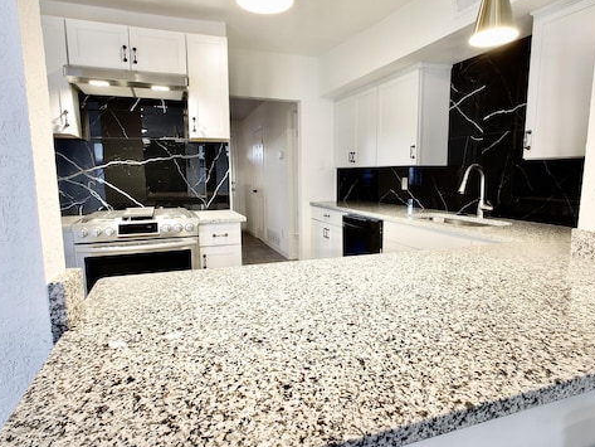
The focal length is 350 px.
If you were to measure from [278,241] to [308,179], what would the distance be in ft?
4.60

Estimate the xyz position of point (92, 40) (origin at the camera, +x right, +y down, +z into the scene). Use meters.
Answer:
(-1.56, -1.39, 2.72)

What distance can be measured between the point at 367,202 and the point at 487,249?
9.36 ft

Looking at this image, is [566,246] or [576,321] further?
[566,246]

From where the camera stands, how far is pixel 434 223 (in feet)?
7.62

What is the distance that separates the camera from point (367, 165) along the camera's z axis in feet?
11.9

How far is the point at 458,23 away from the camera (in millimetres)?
2230

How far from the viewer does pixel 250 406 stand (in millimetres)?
444

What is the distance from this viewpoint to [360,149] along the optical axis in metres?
3.75

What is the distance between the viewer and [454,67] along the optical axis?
9.63 feet

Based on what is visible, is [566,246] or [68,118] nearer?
[566,246]

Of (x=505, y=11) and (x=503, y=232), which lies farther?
(x=503, y=232)

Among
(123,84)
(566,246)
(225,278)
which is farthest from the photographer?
(123,84)

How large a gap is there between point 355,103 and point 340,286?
10.8ft

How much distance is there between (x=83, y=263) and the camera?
245 centimetres

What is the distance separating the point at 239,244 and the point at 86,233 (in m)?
1.08

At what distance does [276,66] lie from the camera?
13.2 ft

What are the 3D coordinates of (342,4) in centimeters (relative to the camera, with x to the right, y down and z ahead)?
(37, -176, 280)

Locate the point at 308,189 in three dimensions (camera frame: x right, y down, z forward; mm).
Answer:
(147, -415, 4283)

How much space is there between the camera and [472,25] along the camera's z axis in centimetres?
215

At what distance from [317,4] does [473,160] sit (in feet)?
5.86

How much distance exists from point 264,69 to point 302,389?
4036mm

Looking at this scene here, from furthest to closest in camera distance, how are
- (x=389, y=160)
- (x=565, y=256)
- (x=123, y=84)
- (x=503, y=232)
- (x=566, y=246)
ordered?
(x=389, y=160), (x=123, y=84), (x=503, y=232), (x=566, y=246), (x=565, y=256)
